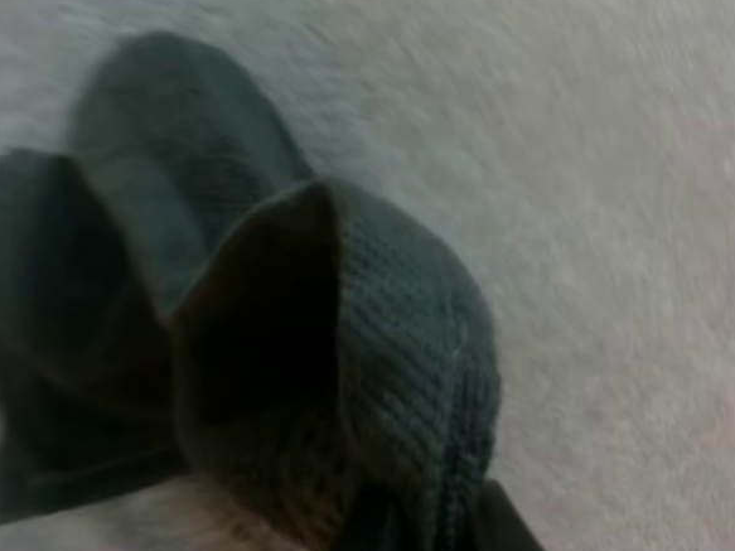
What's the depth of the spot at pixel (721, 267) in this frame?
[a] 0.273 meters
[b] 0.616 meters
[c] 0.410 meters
[c]

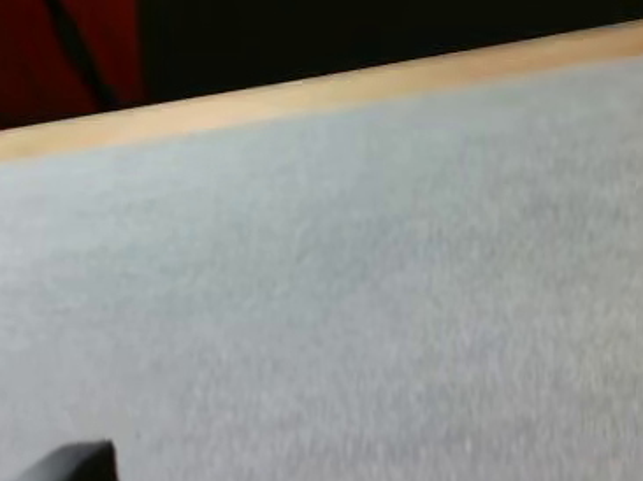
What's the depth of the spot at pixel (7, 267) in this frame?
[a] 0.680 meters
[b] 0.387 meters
[a]

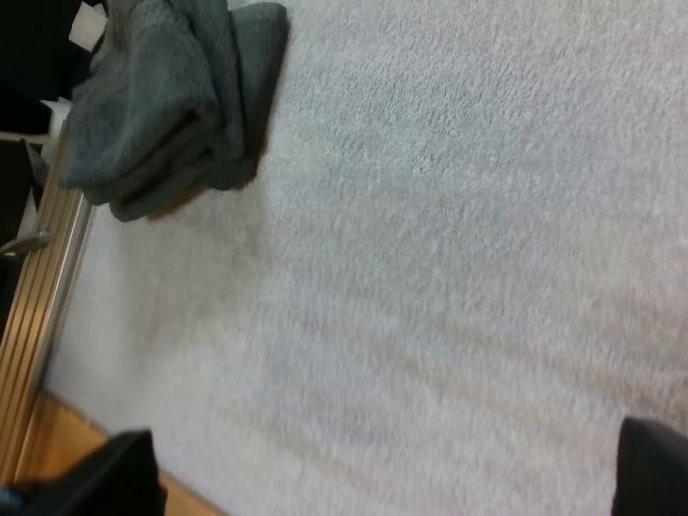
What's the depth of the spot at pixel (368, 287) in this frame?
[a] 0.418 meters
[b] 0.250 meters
[a]

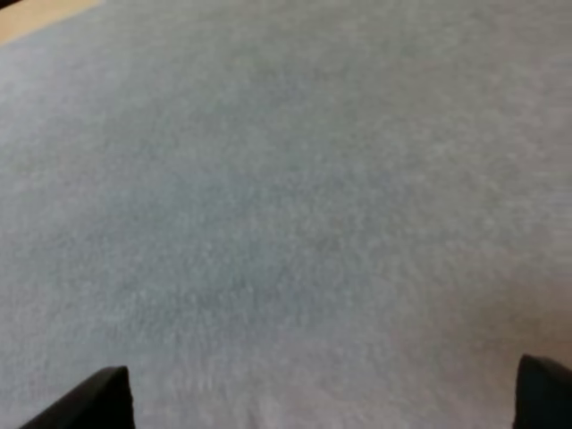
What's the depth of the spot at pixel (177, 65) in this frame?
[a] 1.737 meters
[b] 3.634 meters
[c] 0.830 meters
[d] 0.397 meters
[d]

